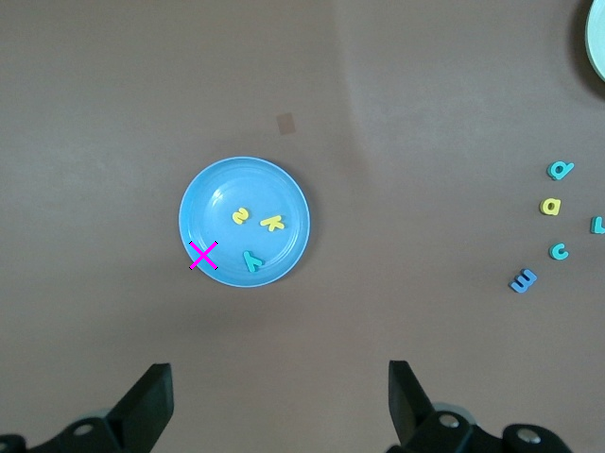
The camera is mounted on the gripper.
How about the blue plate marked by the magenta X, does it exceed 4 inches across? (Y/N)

Y

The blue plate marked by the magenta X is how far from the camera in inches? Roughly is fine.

22

